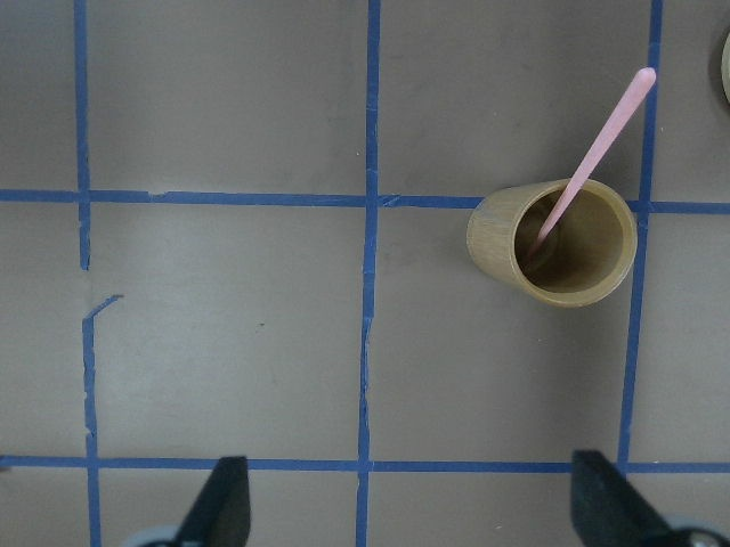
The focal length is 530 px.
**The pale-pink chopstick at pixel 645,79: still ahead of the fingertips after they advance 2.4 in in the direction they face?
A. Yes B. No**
A

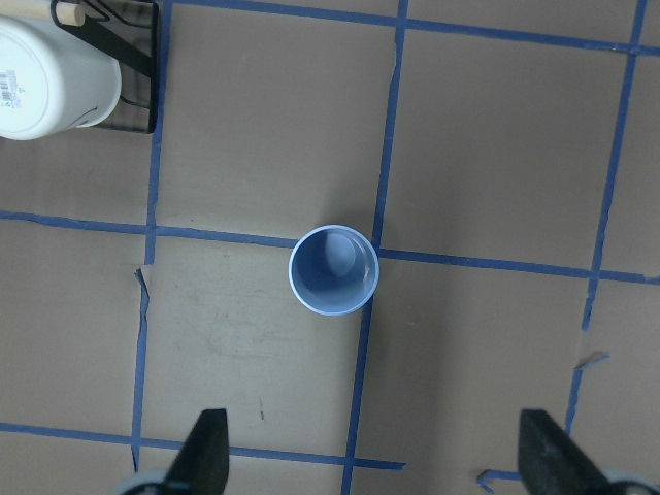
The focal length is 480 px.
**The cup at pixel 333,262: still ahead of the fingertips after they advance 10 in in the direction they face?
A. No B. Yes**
B

